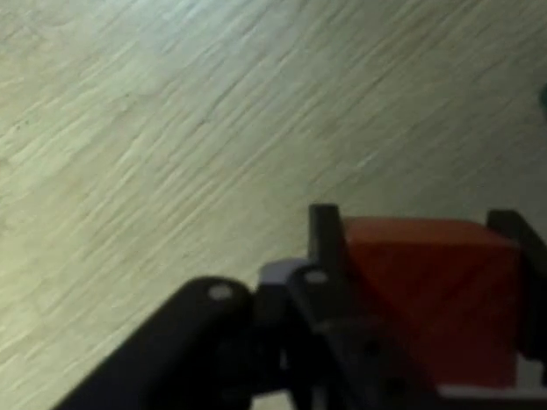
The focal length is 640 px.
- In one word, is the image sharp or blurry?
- Blurry
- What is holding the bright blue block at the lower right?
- The block is red, not blue; black gripper fingers are around it.
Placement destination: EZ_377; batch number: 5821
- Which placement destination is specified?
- The specified placement destination is EZ_377.
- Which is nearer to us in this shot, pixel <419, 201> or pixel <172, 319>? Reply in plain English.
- I'd say pixel <172, 319>.
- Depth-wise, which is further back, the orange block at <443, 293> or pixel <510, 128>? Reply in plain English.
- Pixel <510, 128>, it's more distant.
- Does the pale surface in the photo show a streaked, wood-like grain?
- Yes, it does.
